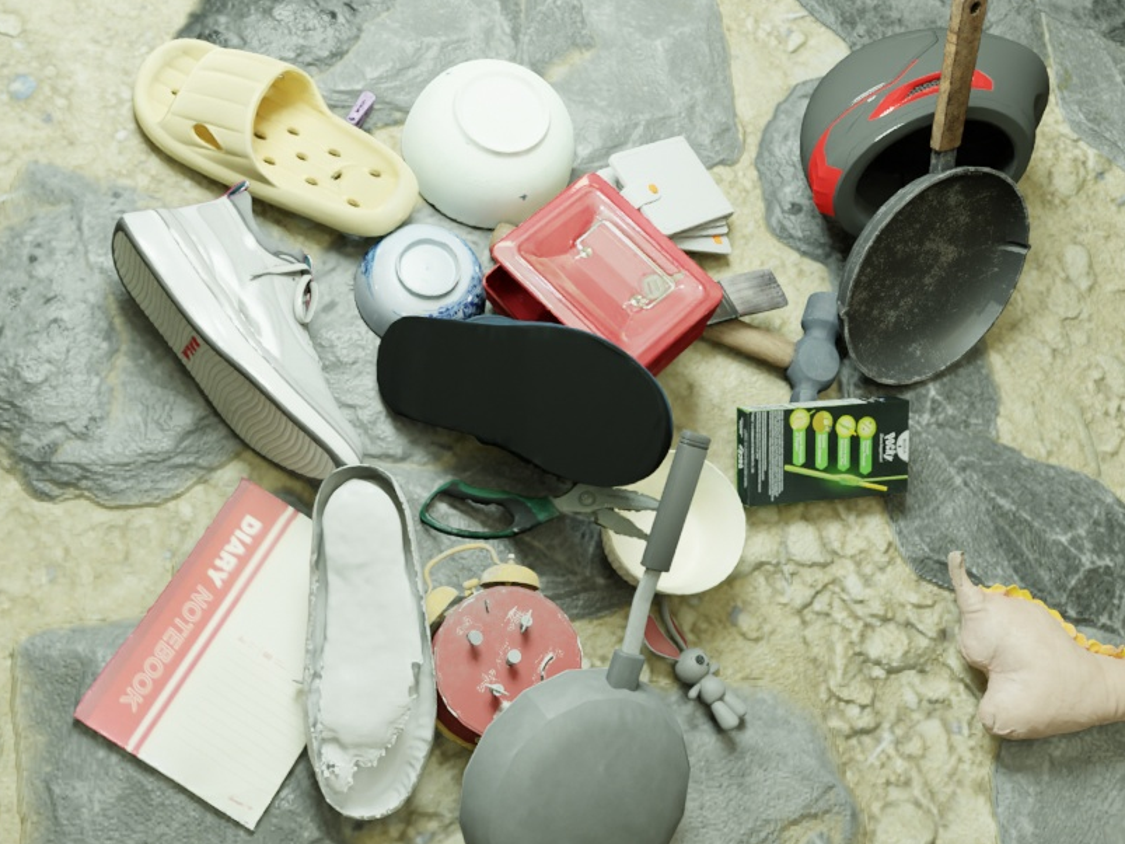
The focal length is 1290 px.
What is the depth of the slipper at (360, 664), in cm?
91.9
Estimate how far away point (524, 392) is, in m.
0.945
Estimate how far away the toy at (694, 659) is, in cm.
100.6
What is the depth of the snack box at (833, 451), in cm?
108.1
